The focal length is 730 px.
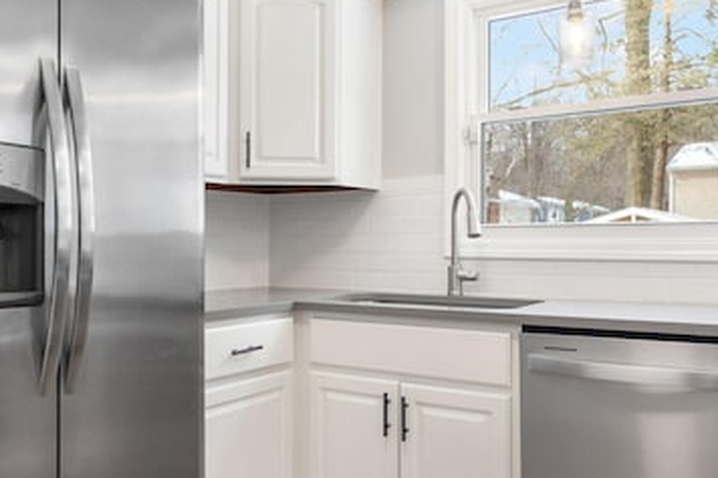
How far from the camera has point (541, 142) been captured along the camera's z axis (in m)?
2.93

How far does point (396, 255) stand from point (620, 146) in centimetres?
97

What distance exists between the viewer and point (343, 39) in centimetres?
294

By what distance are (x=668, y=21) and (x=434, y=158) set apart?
0.98 meters

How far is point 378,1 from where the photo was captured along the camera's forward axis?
318cm

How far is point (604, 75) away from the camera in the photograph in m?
2.82

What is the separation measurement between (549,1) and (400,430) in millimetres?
1735

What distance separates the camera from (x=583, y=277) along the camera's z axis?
109 inches

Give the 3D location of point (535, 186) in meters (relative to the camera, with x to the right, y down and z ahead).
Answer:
(0.69, -0.21, 2.93)

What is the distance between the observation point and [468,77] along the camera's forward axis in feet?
10.0

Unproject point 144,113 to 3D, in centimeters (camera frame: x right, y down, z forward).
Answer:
(-53, -31, 174)

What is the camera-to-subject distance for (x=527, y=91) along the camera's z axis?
2965 millimetres

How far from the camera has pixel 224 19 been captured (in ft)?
9.21

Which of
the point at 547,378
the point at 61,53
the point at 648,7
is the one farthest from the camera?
the point at 648,7

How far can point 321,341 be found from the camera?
2548 mm

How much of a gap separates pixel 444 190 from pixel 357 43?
71 centimetres

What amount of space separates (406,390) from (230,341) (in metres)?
0.59

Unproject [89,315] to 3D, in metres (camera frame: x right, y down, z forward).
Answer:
(-0.60, 0.17, 1.58)

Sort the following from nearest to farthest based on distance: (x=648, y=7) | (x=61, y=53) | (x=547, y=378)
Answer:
(x=61, y=53) < (x=547, y=378) < (x=648, y=7)

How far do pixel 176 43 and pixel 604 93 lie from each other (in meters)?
1.69

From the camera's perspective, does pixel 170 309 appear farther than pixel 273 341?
No

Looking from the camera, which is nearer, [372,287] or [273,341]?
[273,341]

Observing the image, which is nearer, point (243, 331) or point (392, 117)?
point (243, 331)
